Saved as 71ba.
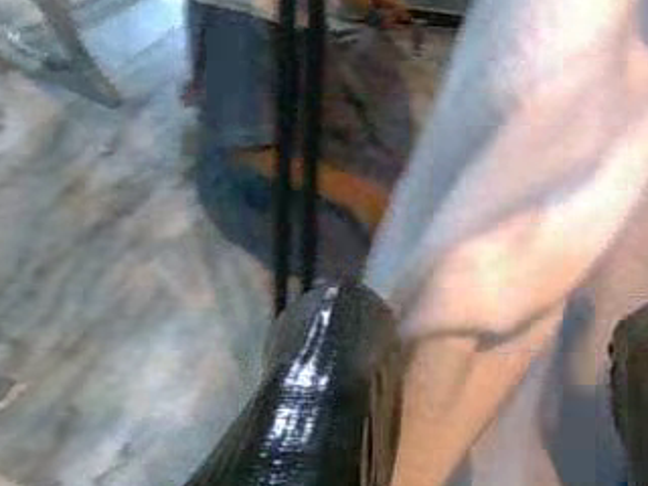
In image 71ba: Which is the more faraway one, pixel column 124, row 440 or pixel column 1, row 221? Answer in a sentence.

It would be pixel column 1, row 221.

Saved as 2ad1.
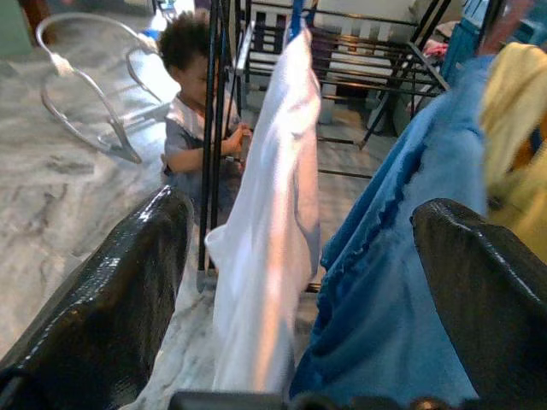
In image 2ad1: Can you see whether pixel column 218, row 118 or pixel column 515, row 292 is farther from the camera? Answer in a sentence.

Pixel column 218, row 118, it's more distant.

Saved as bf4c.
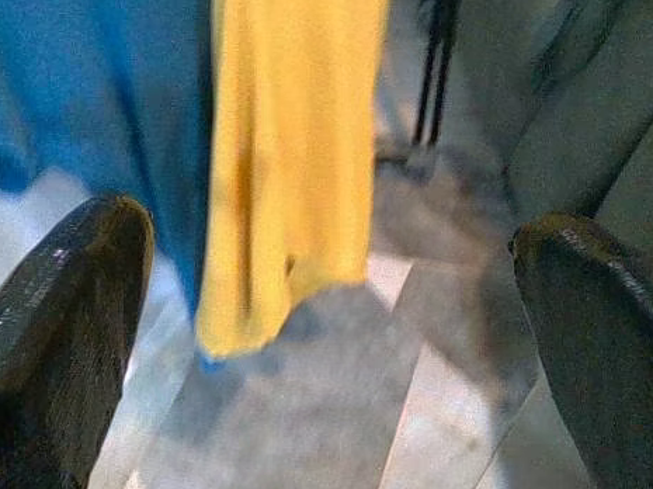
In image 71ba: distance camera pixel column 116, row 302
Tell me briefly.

103.5 cm, roughly.

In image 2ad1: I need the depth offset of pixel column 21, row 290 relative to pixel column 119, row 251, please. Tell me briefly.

About 82.5 cm further away.

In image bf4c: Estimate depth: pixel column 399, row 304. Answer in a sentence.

That's 93.5 cm.

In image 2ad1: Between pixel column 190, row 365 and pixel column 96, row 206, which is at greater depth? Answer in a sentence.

That's pixel column 96, row 206.

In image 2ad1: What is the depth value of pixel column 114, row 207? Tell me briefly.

About 113.0 cm.

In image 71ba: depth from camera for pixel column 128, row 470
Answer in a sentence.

It's about 89.1 cm away.

